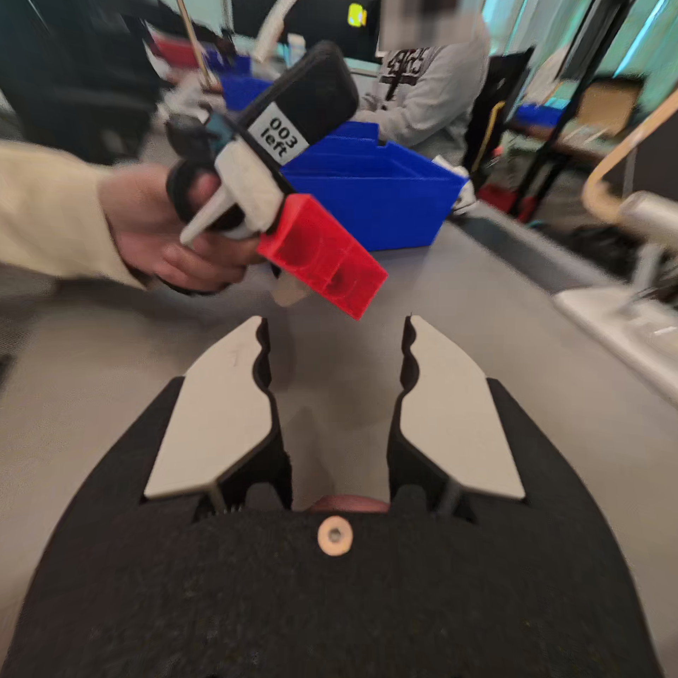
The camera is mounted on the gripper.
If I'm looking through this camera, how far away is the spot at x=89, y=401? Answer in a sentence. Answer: I'd say 0.198 m.
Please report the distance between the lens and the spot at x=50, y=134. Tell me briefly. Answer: Estimated at 0.774 m.
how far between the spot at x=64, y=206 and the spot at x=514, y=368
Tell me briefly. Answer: About 0.409 m.
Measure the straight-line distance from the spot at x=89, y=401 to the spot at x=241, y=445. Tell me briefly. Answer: approx 0.199 m
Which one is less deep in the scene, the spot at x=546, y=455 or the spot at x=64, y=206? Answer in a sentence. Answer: The spot at x=546, y=455 is in front.
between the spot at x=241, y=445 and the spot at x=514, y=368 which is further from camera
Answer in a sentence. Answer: The spot at x=514, y=368 is further.
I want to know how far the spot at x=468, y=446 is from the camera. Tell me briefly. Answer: Around 0.069 m.
